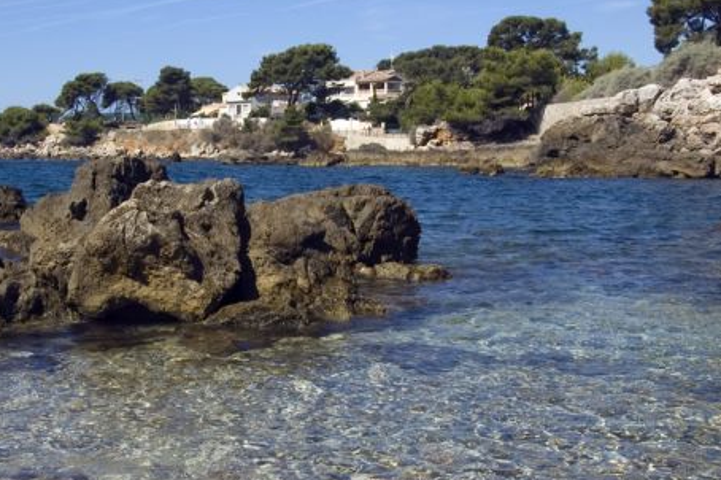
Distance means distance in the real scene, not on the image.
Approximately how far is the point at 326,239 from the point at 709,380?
31.4ft

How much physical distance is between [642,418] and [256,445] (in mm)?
3880

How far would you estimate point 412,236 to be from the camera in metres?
21.4

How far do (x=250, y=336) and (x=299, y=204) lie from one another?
7339 millimetres

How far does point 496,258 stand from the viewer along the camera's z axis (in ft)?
74.1

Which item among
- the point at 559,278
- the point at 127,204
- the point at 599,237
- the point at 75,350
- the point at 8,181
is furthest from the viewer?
the point at 8,181

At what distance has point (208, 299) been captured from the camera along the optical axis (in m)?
13.8

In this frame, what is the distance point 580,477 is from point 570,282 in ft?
37.1

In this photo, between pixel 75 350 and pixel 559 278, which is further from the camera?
pixel 559 278

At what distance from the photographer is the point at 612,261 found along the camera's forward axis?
22.2 m

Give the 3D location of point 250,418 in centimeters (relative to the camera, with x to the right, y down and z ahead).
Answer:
(-108, 175, 914)

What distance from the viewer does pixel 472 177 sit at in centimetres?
6696

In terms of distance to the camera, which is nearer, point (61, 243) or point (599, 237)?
point (61, 243)

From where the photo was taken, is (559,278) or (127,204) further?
(559,278)

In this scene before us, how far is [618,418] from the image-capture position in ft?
31.1

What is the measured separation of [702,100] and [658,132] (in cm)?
355

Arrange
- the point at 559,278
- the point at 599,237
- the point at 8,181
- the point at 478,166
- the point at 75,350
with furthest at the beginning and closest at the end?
the point at 478,166 → the point at 8,181 → the point at 599,237 → the point at 559,278 → the point at 75,350

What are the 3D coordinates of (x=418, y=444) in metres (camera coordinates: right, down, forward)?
(0.51, 1.83, 8.49)

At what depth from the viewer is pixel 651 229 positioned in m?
29.6

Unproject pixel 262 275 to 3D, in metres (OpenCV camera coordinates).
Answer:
(-1.59, 0.58, 15.08)

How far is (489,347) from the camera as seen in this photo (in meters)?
12.7

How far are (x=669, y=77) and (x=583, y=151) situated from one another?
590 inches

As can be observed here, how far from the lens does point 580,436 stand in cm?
887
